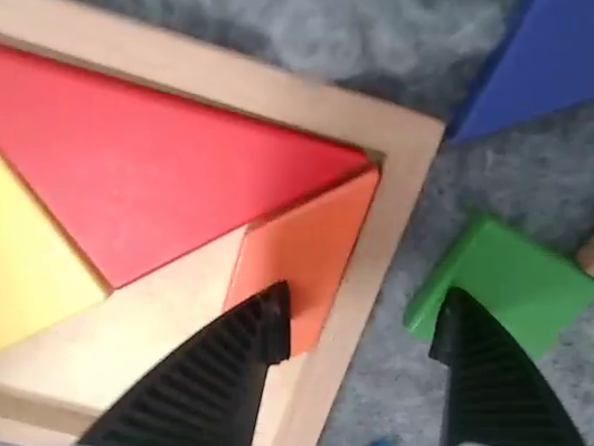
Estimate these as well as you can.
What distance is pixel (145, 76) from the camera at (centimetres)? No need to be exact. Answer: 11 centimetres.
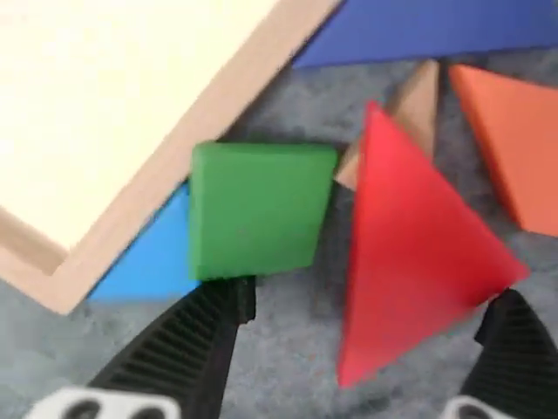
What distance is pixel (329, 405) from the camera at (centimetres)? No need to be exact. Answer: 15 centimetres.
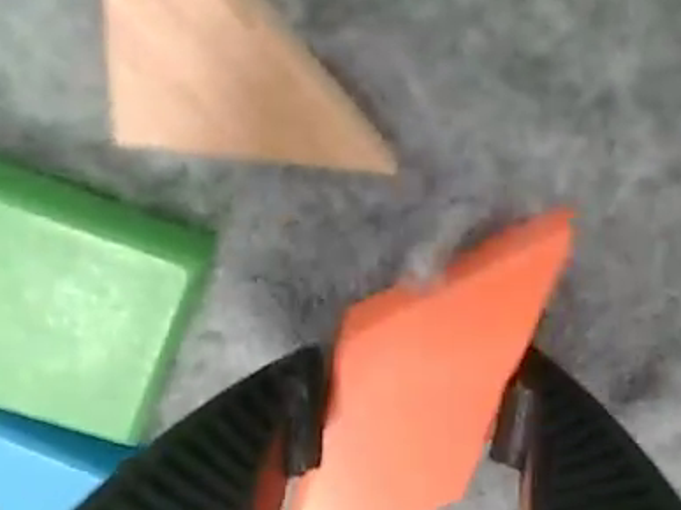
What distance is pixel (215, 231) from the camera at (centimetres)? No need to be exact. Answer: 11 centimetres.
